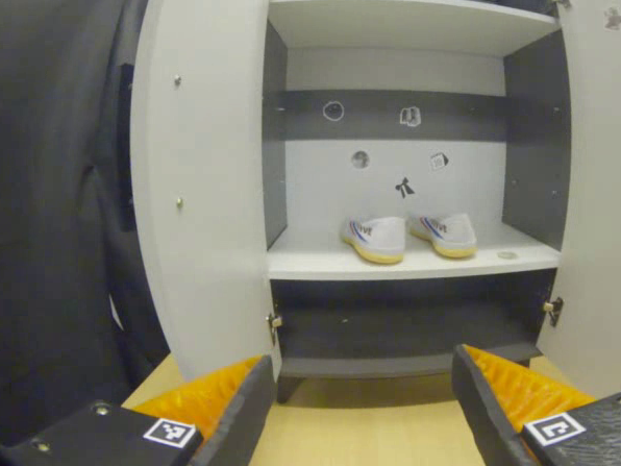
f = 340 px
does point (124, 228) sit further than 200 cm away from the lens
Answer: nope
Can you tell how far point (325, 428) is from the camera? Report lengths in cm. Round it. Answer in a sentence.
Answer: Relative to the camera, point (325, 428) sits at a depth of 59 cm.
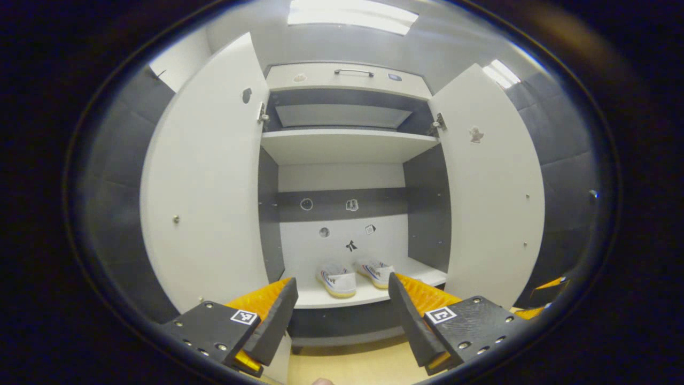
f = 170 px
does point (437, 113) sit further than 61 cm away from the lens
Answer: nope
Can you tell how far point (391, 171) is from the camera? Report lengths in cm. Round it. Answer in a sentence.
Answer: Relative to the camera, point (391, 171) sits at a depth of 71 cm.
